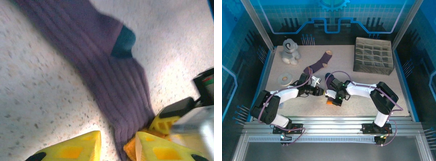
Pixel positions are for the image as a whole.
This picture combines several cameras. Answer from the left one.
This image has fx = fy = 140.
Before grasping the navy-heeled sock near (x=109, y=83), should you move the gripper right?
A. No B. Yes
A.
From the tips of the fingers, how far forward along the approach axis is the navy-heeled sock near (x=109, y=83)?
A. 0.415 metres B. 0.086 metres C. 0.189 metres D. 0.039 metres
B.
